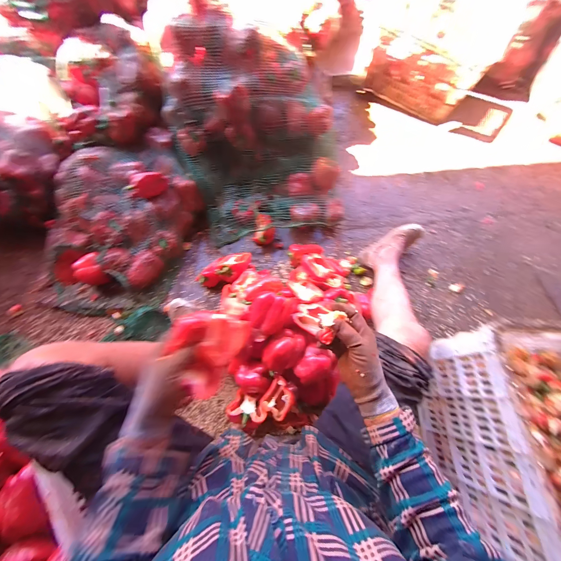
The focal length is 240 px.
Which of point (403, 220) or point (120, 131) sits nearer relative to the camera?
point (120, 131)

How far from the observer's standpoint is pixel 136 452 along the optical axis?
30.5 cm

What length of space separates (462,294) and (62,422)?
1080 mm

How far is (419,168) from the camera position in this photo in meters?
1.096

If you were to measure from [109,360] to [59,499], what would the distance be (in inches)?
8.42

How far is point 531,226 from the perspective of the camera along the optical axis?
1015 mm

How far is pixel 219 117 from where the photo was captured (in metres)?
0.771

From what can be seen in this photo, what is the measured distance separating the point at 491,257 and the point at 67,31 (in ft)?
5.463

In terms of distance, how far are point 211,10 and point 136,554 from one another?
1.179m

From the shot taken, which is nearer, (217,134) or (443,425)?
(443,425)

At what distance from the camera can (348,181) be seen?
108.7 centimetres

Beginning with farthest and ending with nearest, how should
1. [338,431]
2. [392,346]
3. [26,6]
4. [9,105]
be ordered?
[9,105] → [26,6] → [392,346] → [338,431]

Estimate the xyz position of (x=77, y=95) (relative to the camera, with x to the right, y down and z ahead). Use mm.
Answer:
(-658, -599, 785)

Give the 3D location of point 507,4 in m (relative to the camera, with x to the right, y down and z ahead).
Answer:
(1.026, -1.245, 1.094)

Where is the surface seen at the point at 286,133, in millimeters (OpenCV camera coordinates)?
(22, -503, 829)

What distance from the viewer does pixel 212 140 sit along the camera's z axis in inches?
31.90

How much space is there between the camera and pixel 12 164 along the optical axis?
75.1cm

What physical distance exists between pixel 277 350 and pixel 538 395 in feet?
2.035

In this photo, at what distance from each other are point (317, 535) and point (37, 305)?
1.034 m

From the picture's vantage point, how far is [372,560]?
0.237 meters

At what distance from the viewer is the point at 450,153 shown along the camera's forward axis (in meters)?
1.132

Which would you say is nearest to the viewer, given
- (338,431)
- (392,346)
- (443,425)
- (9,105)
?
(338,431)

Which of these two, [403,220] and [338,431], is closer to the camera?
[338,431]
